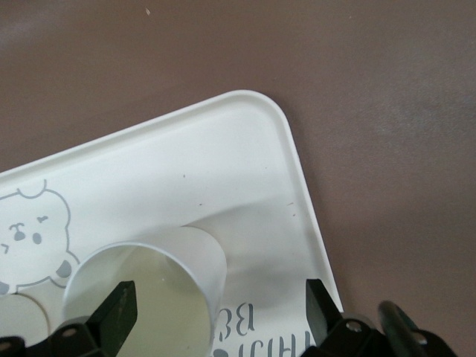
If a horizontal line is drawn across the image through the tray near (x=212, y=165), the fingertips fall below it.
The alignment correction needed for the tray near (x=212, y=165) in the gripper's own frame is 0.9 cm left and 6.4 cm up.
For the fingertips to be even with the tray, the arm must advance 5.4 cm.
